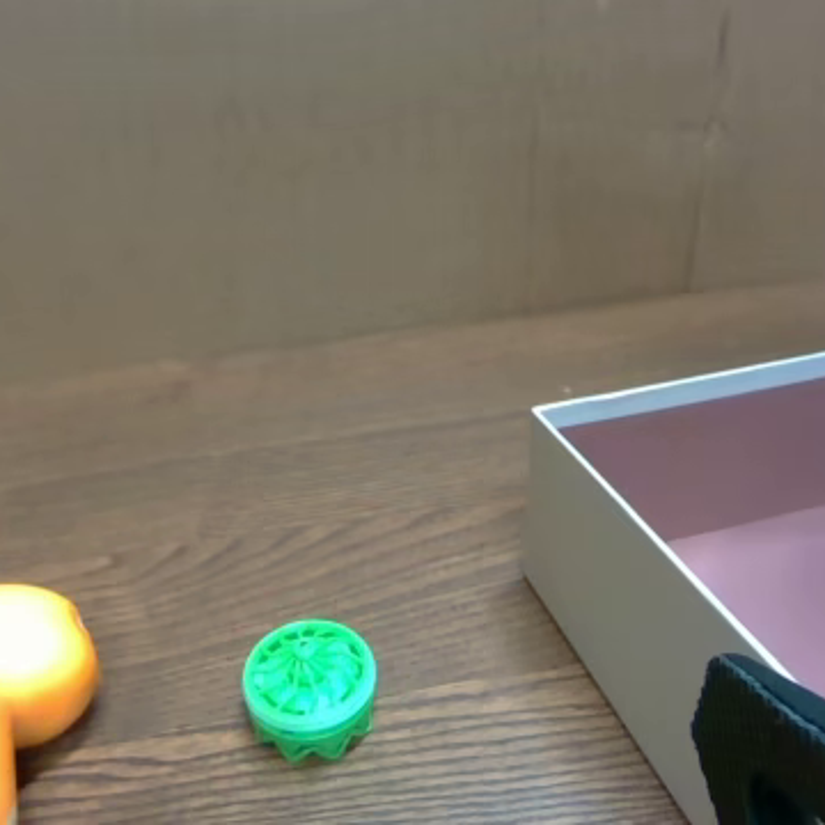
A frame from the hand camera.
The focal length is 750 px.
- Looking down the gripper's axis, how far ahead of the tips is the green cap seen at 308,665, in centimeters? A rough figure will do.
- 14 centimeters
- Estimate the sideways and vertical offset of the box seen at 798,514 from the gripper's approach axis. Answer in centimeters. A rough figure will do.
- Right 23 centimeters, down 14 centimeters
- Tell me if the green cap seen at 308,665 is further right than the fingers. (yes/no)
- No
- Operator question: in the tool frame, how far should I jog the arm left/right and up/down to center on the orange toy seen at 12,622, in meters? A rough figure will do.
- Left 0.12 meters, down 0.12 meters
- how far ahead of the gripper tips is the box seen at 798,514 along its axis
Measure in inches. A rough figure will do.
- 10 inches
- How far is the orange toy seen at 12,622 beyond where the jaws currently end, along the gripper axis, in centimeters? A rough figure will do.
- 14 centimeters
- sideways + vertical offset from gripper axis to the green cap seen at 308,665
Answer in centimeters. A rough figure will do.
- Left 1 centimeter, down 14 centimeters
